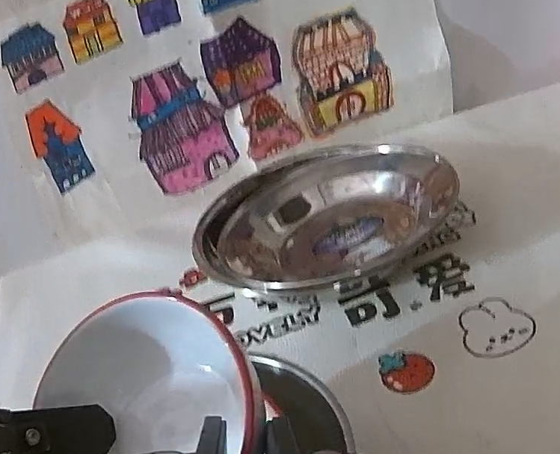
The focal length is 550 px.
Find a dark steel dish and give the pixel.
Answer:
[303,393]

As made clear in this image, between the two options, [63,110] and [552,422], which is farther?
[63,110]

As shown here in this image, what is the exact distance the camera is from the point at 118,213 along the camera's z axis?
1.576 ft

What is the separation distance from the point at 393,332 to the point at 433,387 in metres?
0.05

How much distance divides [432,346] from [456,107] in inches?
11.60

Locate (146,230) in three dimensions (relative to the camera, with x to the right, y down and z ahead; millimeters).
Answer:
(-114, 2, 469)

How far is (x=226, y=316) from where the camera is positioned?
0.34 metres

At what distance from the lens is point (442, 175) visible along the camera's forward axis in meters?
0.34

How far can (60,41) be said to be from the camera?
1.309ft

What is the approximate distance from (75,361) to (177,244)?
0.26m

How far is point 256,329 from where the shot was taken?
32.6 centimetres

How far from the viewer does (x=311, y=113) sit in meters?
0.47

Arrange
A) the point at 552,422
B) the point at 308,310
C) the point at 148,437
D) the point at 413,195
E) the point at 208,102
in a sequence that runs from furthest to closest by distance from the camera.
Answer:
the point at 208,102 > the point at 413,195 > the point at 308,310 > the point at 552,422 > the point at 148,437

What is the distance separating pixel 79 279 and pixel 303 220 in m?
0.19

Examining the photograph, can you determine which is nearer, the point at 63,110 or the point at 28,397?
the point at 28,397

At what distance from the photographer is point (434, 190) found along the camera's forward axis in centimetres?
33.9

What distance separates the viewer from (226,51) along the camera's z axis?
43.1cm

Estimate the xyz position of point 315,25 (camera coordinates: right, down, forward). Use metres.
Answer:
(0.031, -0.169, 0.440)
